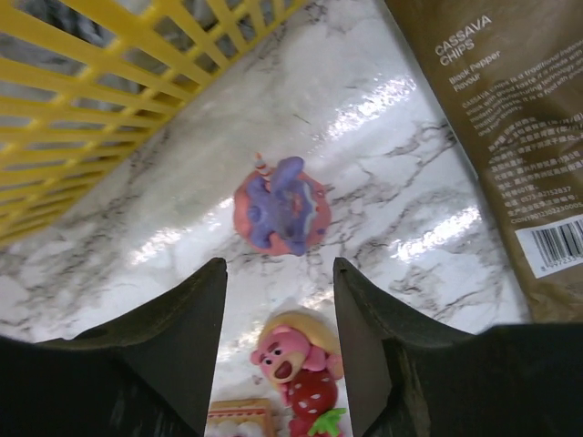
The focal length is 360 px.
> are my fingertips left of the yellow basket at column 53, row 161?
no
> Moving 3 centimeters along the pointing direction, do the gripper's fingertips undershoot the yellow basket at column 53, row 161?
yes
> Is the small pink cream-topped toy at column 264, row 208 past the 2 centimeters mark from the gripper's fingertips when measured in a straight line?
yes
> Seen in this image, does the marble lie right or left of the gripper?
right
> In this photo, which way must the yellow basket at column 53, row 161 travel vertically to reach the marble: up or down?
up
